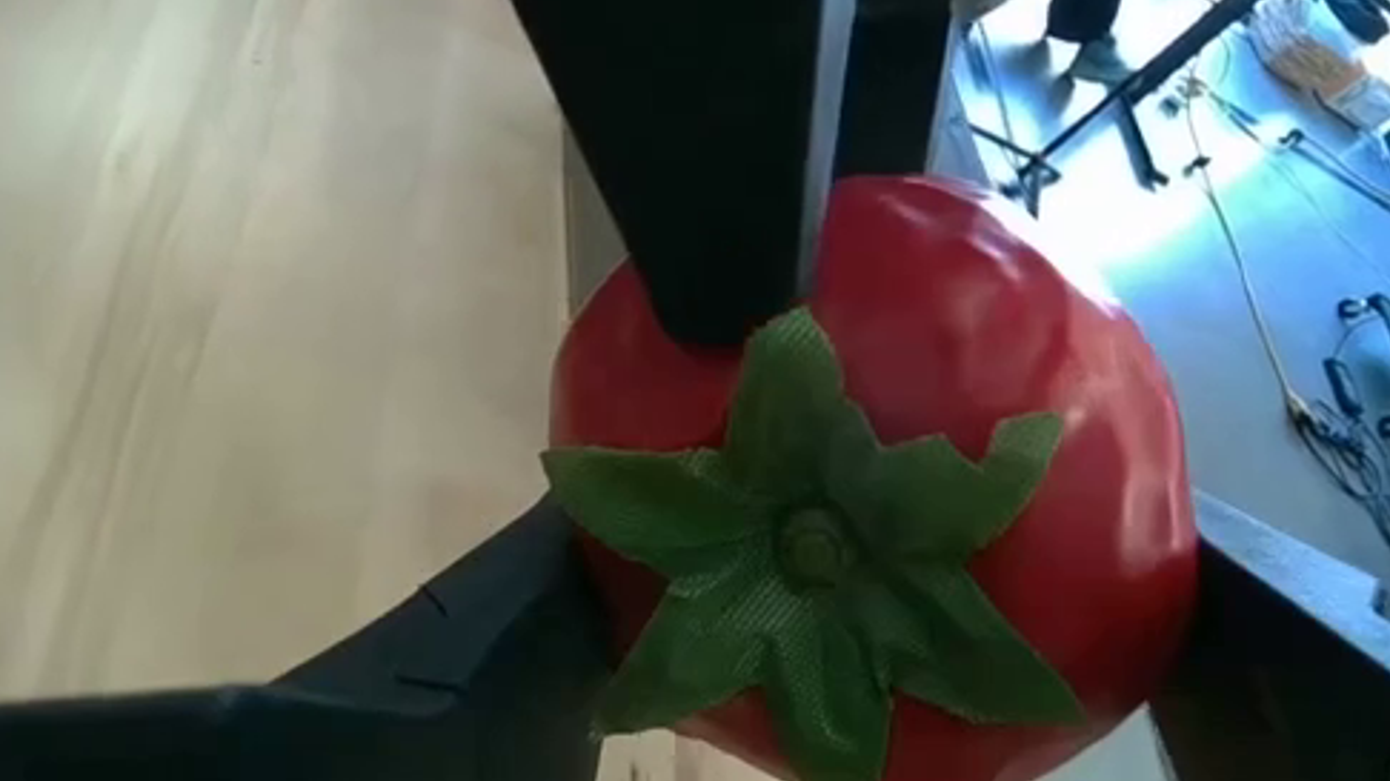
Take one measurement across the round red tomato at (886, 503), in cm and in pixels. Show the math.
True span ≈ 5.5 cm
Endpoints: (592, 571), (1180, 436)
Span in pixels = √((1180 - 592)² + (571 - 436)²) = 603 px
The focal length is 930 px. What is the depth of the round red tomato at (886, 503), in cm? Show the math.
Distance from the camera = focal length × true span / span in pixels = 930 × 5.5 / 603 = 8.5 cm
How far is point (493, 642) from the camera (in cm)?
6.5
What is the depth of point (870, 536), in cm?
7.8
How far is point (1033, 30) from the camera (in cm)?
303.3
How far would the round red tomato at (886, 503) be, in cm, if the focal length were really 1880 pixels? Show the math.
Distance from the camera = focal length × true span / span in pixels = 1880 × 5.5 / 603 = 17.1 cm
